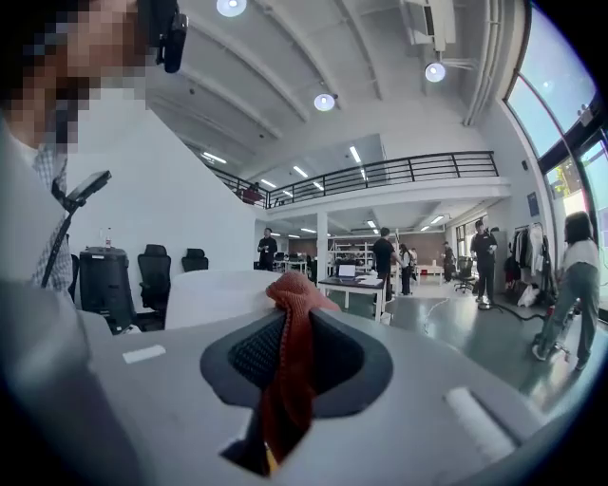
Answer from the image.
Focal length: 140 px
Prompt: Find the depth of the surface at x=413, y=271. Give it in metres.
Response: Somewhere near 3.61 meters.

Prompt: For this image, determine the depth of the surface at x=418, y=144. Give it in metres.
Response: Somewhere near 2.72 meters.

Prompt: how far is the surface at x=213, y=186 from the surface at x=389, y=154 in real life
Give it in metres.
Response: It's about 4.57 meters.

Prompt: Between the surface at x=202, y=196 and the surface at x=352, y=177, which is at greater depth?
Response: The surface at x=352, y=177, I'd say.

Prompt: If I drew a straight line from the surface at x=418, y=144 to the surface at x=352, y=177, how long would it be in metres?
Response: Just about 2.05 meters.

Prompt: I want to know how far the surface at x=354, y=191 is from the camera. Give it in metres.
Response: It's about 3.48 meters away.

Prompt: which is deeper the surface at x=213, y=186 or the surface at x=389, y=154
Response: The surface at x=389, y=154 is further.

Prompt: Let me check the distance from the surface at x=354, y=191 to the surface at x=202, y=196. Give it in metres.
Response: About 3.41 meters.

